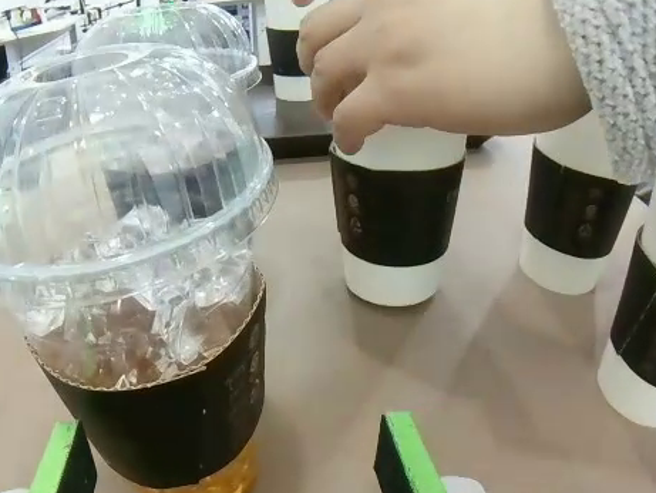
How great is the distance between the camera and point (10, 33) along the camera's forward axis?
1730 millimetres

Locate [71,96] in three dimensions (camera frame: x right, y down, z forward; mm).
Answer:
(-54, -33, 98)

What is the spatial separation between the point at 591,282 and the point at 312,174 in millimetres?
257

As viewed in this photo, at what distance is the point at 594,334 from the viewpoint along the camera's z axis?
0.292m

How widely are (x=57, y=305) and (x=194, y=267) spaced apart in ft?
0.103

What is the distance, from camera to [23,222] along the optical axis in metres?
0.093

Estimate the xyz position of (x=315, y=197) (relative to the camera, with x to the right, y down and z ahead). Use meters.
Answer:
(-0.010, -0.041, 0.429)

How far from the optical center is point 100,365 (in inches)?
4.64

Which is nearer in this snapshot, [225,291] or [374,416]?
[225,291]

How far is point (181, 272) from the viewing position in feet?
0.344

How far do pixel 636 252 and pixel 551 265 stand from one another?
0.101 meters

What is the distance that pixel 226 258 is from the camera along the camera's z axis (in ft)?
0.380

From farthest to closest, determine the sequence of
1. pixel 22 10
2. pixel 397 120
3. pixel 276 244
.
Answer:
pixel 22 10 > pixel 276 244 > pixel 397 120

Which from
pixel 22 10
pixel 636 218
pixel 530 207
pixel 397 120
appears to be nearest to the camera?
pixel 397 120

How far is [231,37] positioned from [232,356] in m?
0.150

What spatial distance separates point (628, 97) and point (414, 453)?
11.8cm

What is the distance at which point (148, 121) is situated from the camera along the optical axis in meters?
0.100

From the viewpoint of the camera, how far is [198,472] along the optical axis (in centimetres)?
15.7

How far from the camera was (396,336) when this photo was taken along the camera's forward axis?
0.950ft

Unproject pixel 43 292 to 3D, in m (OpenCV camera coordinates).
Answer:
(-0.059, 0.009, 0.095)

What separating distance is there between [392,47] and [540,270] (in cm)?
21.0

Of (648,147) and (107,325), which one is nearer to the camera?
(107,325)
